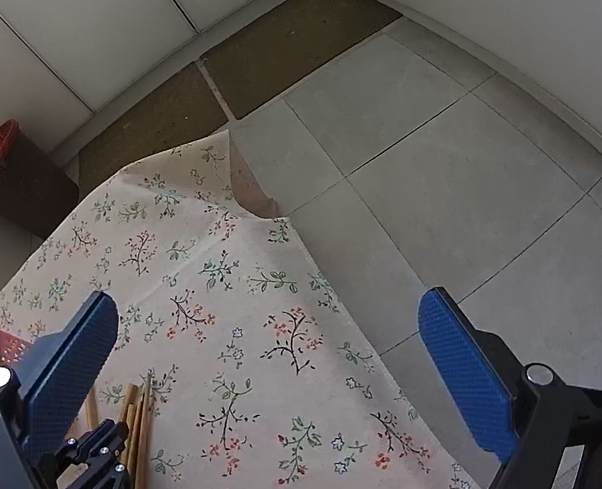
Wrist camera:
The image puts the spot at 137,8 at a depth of 83.6 cm.
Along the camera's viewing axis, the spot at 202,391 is 30.4 cm out.
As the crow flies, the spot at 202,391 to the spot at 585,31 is 57.0 cm.
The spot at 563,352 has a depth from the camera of 41.4 cm.
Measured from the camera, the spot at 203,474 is 26.9 cm away.
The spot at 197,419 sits 29.4 cm from the camera.
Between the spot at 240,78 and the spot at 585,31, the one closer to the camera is the spot at 585,31.
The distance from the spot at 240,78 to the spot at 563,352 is 92.0 cm.
